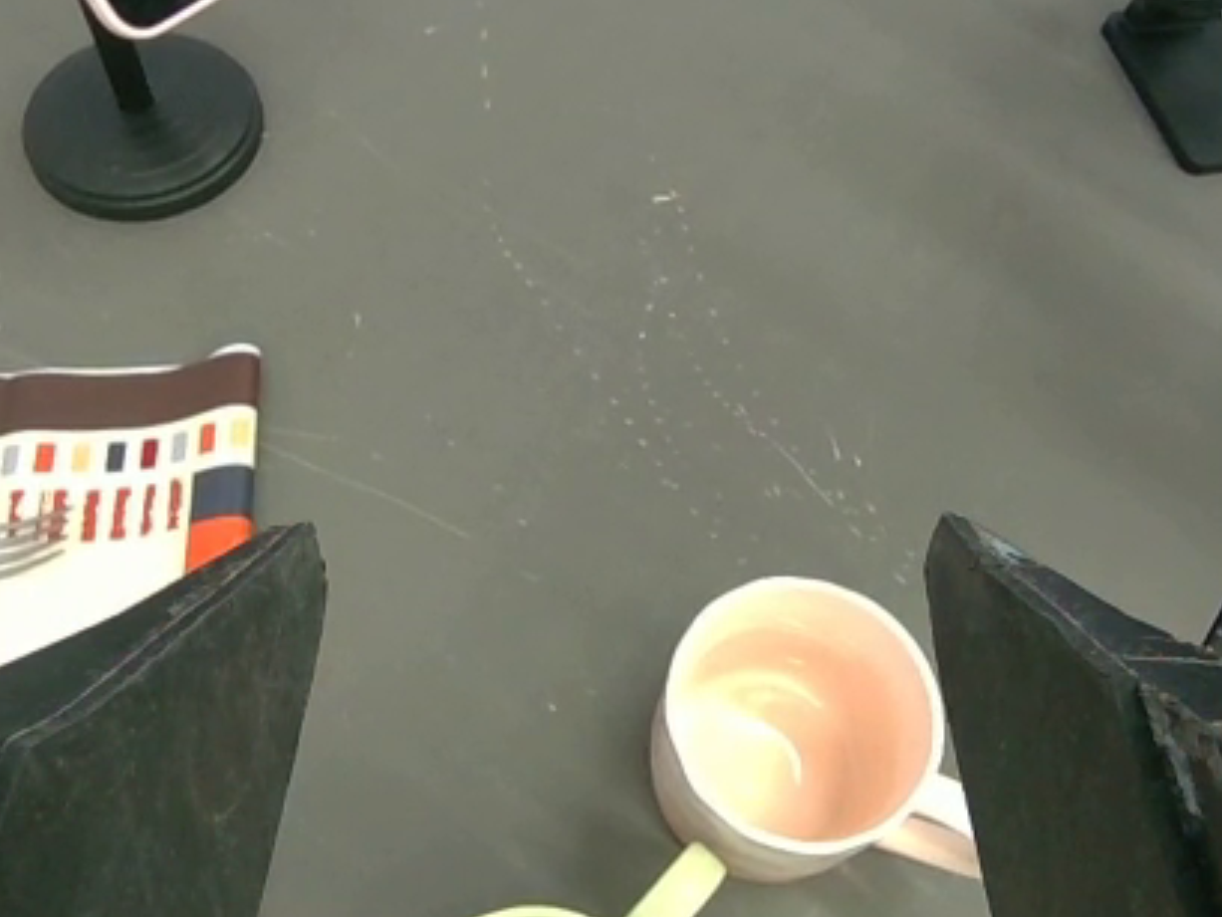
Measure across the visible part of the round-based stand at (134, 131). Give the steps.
True size ≈ 11.0 cm
Edge pixels: (25, 148), (261, 112)
Size in pixels = √((261 − 25)² + (148 − 112)²) = 239 px
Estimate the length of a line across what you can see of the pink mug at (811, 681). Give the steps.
True size ≈ 8.9 cm
Edge pixels: (808, 579), (817, 869)
Size in pixels = √((817 − 808)² + (869 − 579)²) = 290 px
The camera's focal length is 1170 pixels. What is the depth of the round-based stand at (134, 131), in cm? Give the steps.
Depth = focal length × true size / size in pixels = 1170 × 11.0 / 239 = 53.8 cm
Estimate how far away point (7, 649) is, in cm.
44.2
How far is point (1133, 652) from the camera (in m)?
0.098
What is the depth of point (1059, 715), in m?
0.102
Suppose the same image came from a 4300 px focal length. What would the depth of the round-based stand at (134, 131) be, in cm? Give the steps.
Depth = focal length × true size / size in pixels = 4300 × 11.0 / 239 = 197.9 cm
